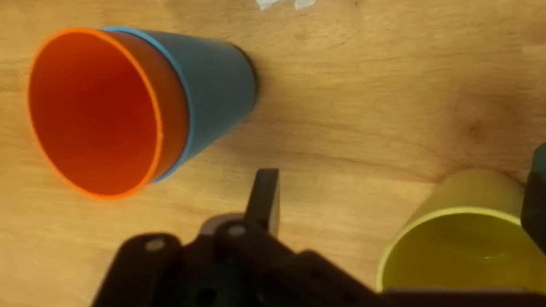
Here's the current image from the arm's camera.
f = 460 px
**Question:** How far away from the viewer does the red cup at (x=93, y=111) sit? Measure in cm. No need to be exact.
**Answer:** 25 centimetres.

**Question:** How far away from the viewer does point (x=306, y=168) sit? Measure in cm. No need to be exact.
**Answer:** 29 centimetres.

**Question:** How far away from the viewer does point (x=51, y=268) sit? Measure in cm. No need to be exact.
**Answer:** 43 centimetres.

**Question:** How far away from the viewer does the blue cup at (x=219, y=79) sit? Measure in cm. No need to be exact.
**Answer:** 24 centimetres.

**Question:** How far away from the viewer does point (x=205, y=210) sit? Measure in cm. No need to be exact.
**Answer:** 33 centimetres.

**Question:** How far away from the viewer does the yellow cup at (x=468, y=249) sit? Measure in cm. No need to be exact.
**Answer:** 25 centimetres.

